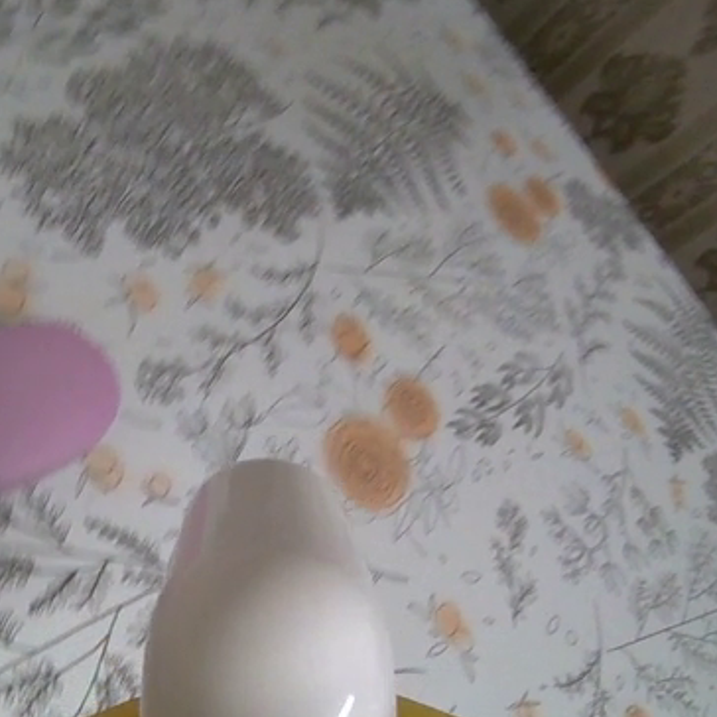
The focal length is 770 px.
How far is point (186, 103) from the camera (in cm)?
32.2
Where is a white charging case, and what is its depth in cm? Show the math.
Pixel: (264, 670)
Opposite edges: (142, 692), (394, 692)
Apparent span = 394 − 142 = 252 px
Real span ≈ 2.0 cm
Depth = focal length × real span / apparent span = 770 × 2.0 / 252 = 6.1 cm
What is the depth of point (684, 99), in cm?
51.7
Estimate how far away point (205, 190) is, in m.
0.308
